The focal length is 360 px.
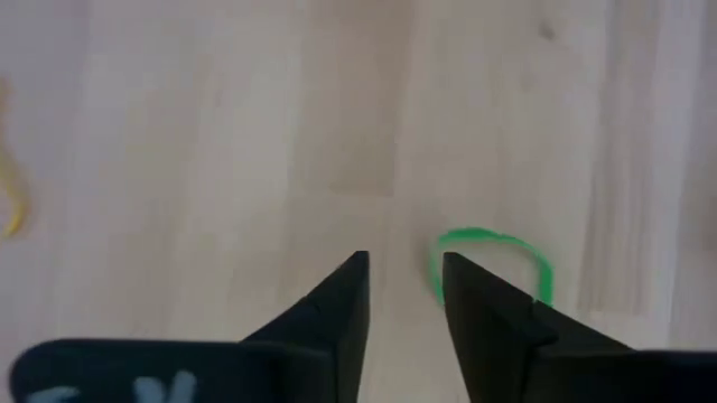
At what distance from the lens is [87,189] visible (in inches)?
6.21

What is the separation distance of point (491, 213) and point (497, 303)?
10.5cm

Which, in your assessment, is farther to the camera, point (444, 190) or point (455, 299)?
point (444, 190)

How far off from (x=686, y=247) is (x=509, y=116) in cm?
11.0

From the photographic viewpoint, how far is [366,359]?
16.5cm

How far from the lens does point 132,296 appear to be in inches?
6.24

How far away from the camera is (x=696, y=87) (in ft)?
0.58

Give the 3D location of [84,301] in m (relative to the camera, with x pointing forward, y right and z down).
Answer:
(0.157, -0.121, 0.042)

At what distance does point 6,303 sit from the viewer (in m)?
0.15

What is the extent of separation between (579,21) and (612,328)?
149 millimetres

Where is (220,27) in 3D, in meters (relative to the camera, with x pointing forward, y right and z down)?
(0.162, -0.064, -0.080)

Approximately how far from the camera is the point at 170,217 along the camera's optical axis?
16.0 centimetres

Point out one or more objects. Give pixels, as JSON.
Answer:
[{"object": "green band", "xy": [492, 263]}]

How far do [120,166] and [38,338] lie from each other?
0.08 metres

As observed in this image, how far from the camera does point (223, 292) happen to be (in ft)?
0.53

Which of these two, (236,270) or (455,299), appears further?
(236,270)

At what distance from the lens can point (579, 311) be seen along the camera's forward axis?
172 millimetres
